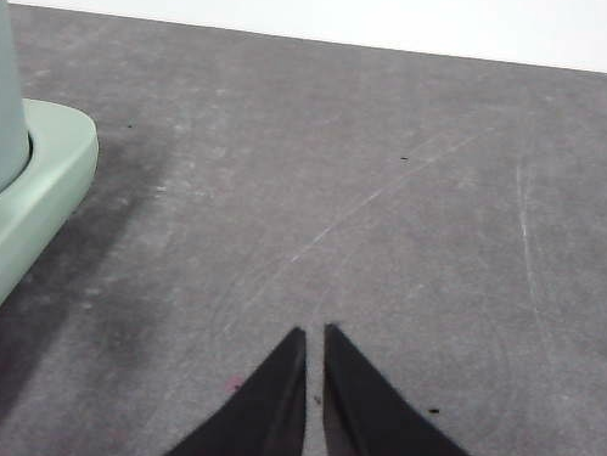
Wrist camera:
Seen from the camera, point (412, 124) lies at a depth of 50 cm.
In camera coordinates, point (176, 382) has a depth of 25 cm.
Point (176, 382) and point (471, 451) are 13 cm apart.
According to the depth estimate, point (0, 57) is 24 cm from the camera.
